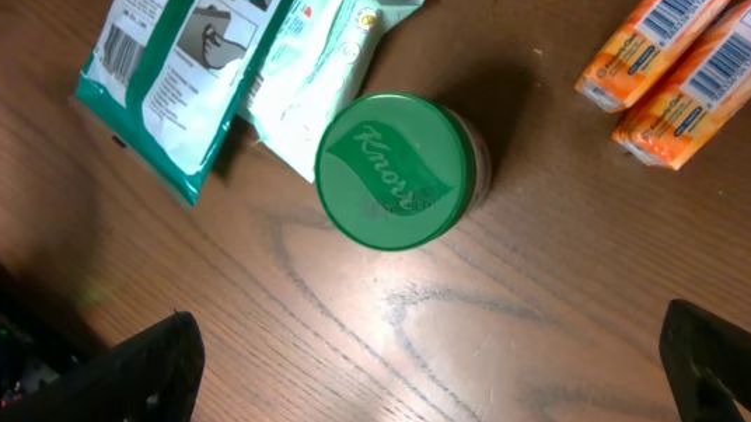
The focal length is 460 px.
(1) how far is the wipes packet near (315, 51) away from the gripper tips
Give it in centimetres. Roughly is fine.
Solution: 20 cm
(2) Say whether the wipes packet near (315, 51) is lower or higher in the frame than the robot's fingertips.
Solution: higher
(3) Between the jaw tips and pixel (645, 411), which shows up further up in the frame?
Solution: the jaw tips
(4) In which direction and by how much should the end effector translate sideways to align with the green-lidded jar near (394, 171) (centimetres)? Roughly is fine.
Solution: 1 cm to the left
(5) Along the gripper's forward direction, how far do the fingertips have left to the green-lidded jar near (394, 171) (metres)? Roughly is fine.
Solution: 0.10 m
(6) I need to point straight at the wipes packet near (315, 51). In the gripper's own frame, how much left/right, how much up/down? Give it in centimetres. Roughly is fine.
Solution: 6 cm to the left and 3 cm up
